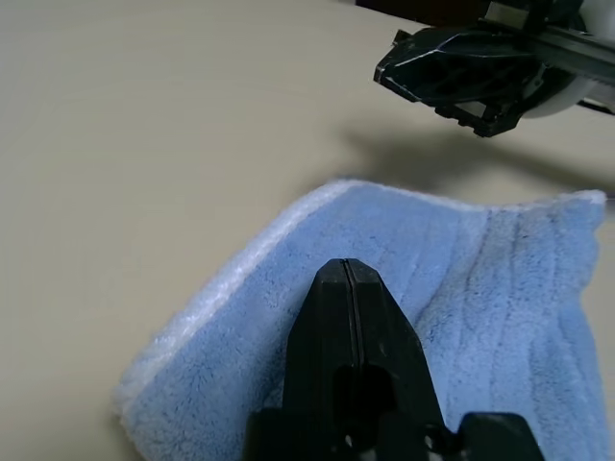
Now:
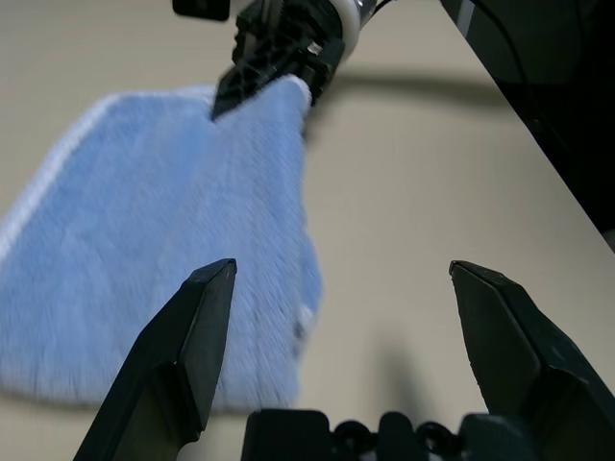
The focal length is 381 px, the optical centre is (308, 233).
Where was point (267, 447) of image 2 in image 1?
on the gripper
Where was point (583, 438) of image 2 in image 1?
on the gripper
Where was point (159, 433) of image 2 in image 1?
on the gripper
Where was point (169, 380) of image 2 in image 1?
on the gripper
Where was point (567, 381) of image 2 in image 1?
on the gripper
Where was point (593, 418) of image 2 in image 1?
on the gripper
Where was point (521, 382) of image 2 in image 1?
on the gripper
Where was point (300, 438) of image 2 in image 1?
on the gripper
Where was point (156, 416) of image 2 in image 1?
on the gripper
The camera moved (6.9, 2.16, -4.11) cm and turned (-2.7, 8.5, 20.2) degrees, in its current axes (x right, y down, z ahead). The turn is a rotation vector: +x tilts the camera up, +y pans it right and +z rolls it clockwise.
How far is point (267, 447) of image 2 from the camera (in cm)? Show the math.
Match in image 1: it moves with the camera, so can't triangulate
Estimated depth ~ 5.9 cm
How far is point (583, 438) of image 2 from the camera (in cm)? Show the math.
Match in image 1: it moves with the camera, so can't triangulate
Estimated depth ~ 6.9 cm
